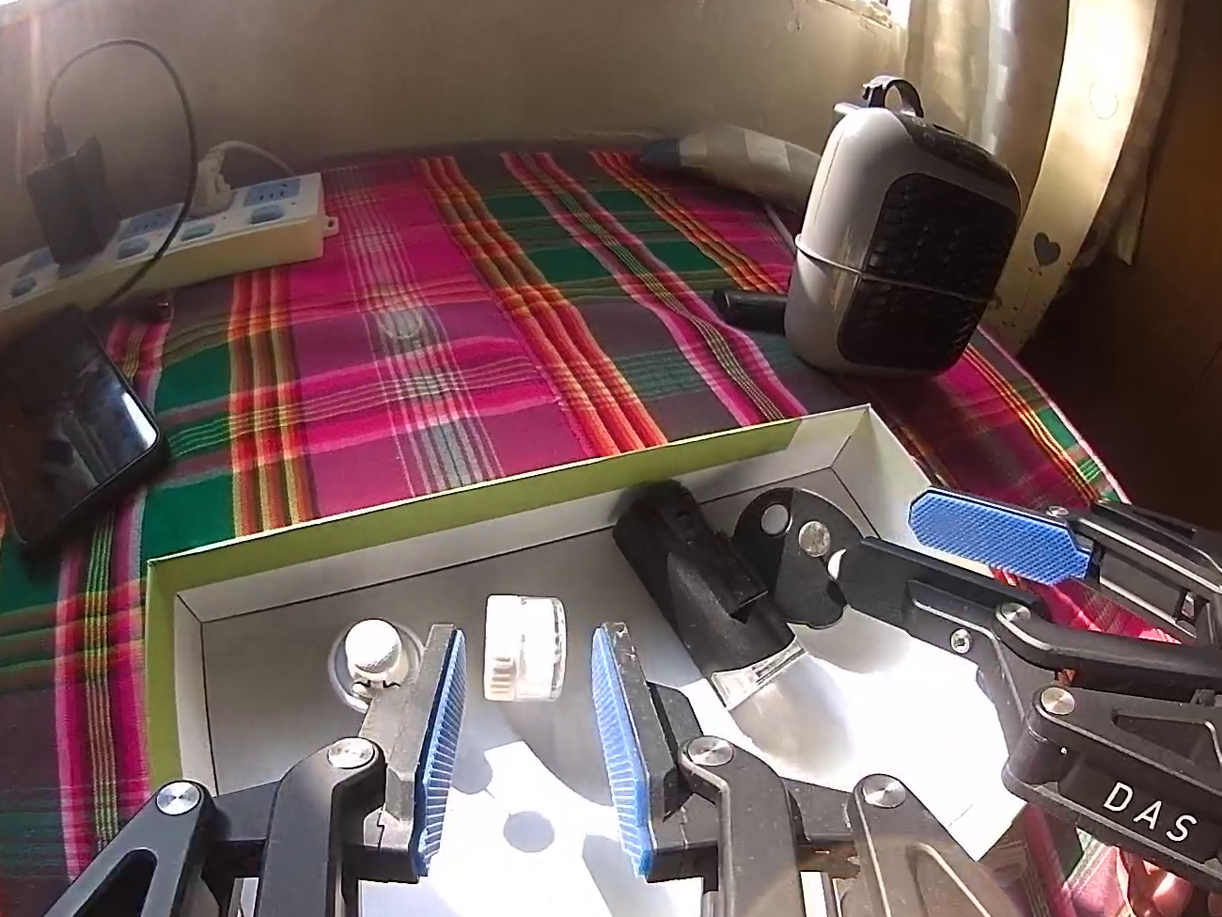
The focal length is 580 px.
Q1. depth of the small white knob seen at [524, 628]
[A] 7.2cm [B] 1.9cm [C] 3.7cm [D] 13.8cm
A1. D

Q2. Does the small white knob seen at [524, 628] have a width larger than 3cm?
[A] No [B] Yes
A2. A

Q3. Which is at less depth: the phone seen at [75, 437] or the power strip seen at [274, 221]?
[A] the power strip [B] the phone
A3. B

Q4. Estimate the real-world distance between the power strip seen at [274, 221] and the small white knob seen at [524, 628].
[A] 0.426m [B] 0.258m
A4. B

